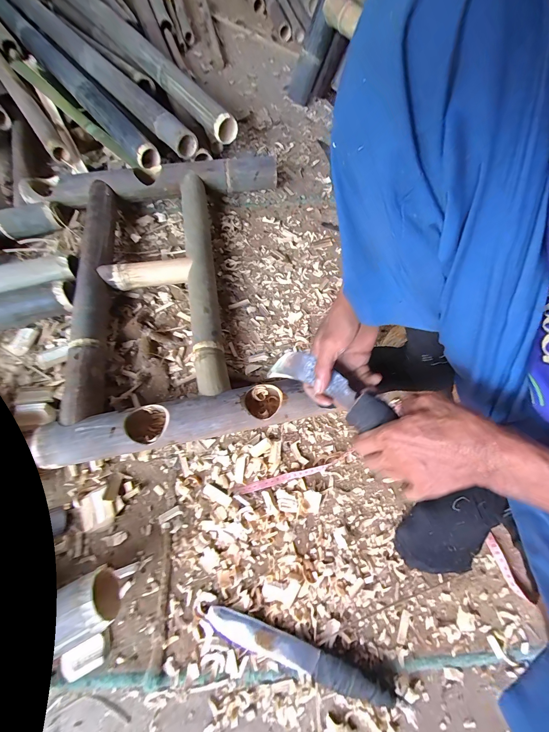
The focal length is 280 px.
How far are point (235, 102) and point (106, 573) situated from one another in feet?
4.312

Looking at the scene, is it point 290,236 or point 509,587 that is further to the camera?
point 290,236

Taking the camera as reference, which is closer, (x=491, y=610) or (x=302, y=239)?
(x=491, y=610)

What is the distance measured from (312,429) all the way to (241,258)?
0.440 m

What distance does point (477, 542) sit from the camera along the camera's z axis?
0.413m

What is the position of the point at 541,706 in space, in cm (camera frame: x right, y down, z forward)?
(23.1, 29.5, 24.0)

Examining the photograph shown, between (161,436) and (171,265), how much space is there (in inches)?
13.88

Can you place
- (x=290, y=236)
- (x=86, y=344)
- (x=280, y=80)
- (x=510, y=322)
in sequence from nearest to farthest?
(x=510, y=322) < (x=86, y=344) < (x=290, y=236) < (x=280, y=80)

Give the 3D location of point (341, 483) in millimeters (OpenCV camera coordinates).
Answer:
(115, 201, 474)

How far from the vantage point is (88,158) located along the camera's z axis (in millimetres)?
809

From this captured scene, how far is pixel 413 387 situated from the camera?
1.514 feet

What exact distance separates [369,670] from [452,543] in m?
0.203

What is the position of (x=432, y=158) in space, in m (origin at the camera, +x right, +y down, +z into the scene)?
(0.098, -0.128, 0.171)

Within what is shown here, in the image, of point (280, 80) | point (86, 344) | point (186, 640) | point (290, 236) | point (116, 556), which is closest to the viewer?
point (186, 640)

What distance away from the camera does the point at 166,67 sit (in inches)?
31.71

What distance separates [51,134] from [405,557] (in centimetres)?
119.0

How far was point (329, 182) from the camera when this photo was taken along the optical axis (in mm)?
799

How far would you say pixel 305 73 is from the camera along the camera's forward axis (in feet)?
2.906

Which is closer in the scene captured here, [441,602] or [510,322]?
[510,322]

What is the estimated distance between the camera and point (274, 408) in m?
0.520

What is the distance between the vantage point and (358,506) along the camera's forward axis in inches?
18.02

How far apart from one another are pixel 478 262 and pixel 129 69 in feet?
3.972

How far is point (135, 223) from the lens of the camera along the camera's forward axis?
0.698 metres
